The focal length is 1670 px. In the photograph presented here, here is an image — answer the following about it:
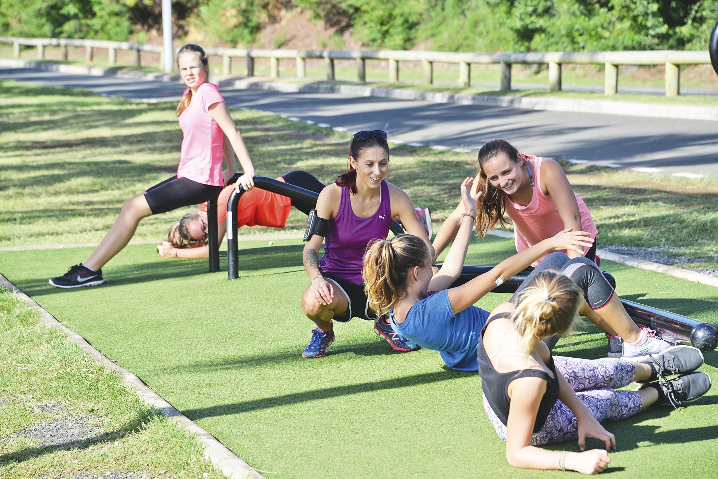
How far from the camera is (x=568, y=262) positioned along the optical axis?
8734mm

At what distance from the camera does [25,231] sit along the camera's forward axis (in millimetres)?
18312

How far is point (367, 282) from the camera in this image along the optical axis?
815 cm

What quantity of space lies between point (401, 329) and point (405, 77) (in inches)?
1986

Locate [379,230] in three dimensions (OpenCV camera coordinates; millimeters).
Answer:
(125, -54, 10023)

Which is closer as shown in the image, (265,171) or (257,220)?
(257,220)

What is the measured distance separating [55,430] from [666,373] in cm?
292

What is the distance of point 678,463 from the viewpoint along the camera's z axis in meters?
6.71

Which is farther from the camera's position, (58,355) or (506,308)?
(58,355)

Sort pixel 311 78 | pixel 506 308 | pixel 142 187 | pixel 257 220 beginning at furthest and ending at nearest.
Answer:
1. pixel 311 78
2. pixel 142 187
3. pixel 257 220
4. pixel 506 308

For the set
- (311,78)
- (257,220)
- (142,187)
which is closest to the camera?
(257,220)

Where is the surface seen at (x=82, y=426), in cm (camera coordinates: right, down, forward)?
(-132, 90, 801)

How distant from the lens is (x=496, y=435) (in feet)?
24.5

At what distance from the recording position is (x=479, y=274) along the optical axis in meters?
10.3

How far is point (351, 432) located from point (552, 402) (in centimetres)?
121

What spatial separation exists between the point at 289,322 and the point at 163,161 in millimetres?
17691

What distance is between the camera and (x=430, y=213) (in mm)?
18969

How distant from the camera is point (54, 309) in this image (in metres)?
12.2

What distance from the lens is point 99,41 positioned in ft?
252

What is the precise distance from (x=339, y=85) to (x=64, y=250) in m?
32.0

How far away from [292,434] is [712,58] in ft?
8.24

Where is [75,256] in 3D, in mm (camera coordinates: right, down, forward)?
(-2681, 157, 15820)

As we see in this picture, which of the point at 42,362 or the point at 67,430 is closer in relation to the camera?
the point at 67,430
